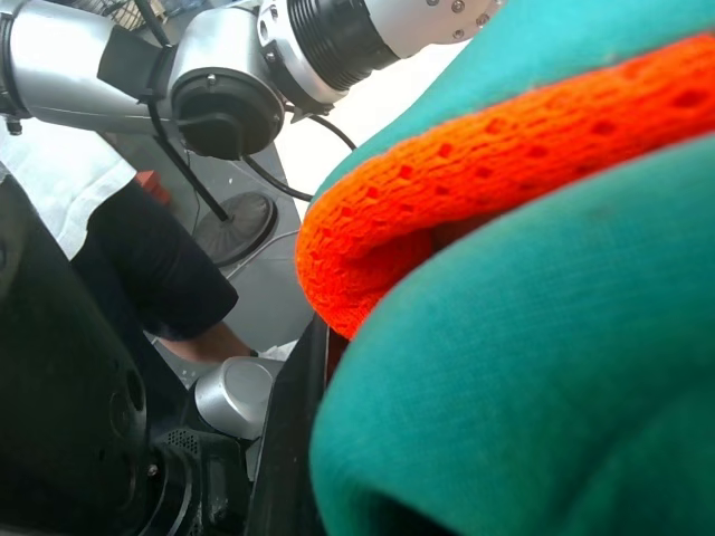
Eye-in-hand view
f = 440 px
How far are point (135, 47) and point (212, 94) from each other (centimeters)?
7.5 cm

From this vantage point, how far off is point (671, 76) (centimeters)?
4.7 cm

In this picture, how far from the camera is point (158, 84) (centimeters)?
26.1 cm

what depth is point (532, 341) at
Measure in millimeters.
53 mm

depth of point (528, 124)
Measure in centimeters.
5.1 cm

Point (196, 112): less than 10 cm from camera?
no

